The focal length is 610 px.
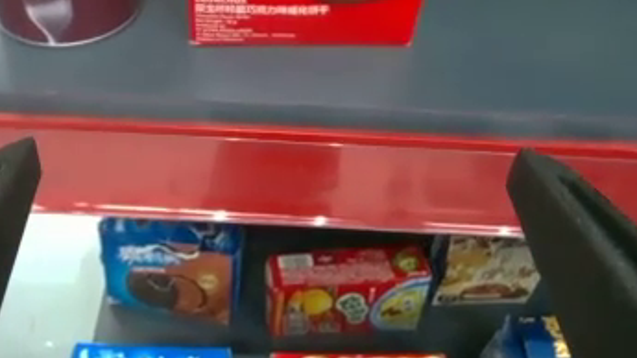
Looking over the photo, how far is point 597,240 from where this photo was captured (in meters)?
0.106

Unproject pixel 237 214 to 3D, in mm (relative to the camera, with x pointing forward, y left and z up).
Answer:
(243, 33, -15)

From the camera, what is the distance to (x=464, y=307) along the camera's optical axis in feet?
2.138

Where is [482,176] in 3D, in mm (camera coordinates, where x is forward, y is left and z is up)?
(246, -62, 1)

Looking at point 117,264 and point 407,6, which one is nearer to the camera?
point 407,6

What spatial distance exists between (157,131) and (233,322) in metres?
0.426

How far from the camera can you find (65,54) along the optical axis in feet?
0.793

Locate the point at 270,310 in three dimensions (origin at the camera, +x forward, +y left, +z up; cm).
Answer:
(58.4, 4.8, -12.8)

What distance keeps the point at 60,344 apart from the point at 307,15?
1059 mm

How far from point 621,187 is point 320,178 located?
0.384 ft

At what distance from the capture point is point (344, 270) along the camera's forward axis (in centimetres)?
57.3

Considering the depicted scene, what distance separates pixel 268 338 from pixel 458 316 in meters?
0.197

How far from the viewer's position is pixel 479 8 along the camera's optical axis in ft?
0.964

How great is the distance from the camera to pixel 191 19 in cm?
24.5

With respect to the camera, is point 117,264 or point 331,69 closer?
point 331,69

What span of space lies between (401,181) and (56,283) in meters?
1.126

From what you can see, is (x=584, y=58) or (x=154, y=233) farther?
(x=154, y=233)

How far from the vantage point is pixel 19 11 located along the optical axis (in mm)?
235

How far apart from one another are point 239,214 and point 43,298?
1.086 meters

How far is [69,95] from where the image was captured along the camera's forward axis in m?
0.226

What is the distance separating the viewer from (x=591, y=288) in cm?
10.5
